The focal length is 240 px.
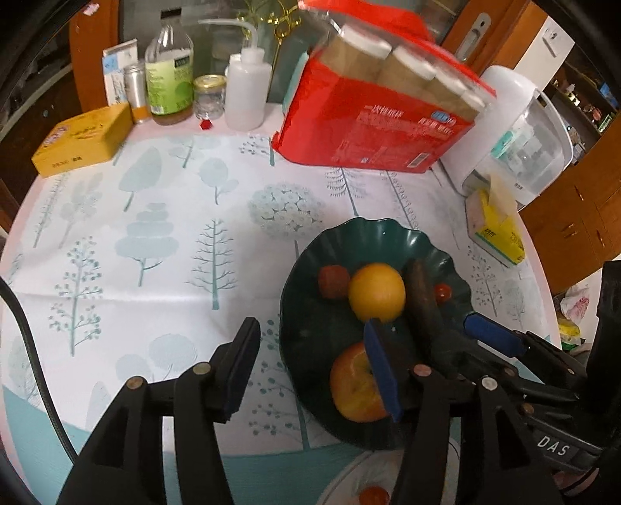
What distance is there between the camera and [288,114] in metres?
0.240

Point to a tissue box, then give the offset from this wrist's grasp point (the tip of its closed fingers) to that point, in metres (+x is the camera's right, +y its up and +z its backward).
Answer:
[495, 229], offset (0.308, 0.090, -0.174)

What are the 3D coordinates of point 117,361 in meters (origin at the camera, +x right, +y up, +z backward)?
(-0.171, -0.087, -0.147)

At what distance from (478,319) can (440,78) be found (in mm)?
273

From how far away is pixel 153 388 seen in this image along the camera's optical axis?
0.066 m

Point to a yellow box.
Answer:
[80, 140]

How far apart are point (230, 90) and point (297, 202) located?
0.633 ft

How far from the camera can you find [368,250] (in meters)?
0.253

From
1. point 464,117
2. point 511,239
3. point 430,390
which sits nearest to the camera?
point 430,390

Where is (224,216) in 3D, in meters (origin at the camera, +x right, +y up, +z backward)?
(-0.089, 0.049, -0.239)

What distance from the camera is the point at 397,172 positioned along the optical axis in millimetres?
360

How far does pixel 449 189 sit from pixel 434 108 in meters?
0.215

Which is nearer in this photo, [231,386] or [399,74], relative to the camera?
[231,386]

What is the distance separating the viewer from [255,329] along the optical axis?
0.111 meters

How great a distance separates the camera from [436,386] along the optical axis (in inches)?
2.55

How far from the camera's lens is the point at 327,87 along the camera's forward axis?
0.187 metres

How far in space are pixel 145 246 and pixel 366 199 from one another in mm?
273

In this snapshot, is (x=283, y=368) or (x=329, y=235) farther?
(x=329, y=235)

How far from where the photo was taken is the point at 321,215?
273 mm
